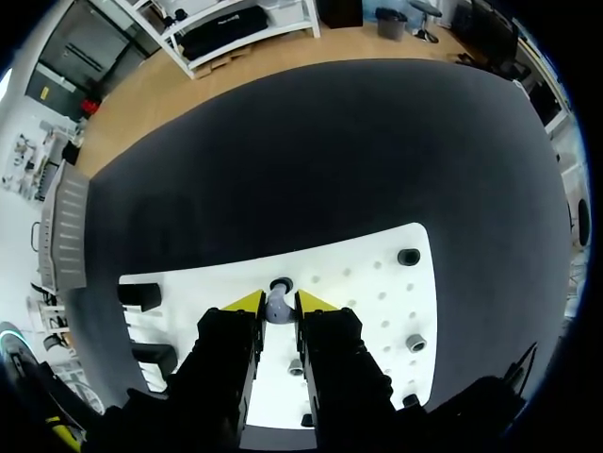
Input: Find out if the small lavender earbud seen at (275, 308) is farther than 4.6 cm from the camera
1: Yes
2: No
Output: 1
Input: Find out if the board seen at (367, 284) is farther than 7 cm from the camera
1: Yes
2: No
Output: 1
Input: Find out if the point at (319, 178) is farther than 30 cm from the camera
1: Yes
2: No
Output: 2
Input: Find out if the point at (350, 178) is farther than 30 cm from the camera
1: No
2: Yes
Output: 1
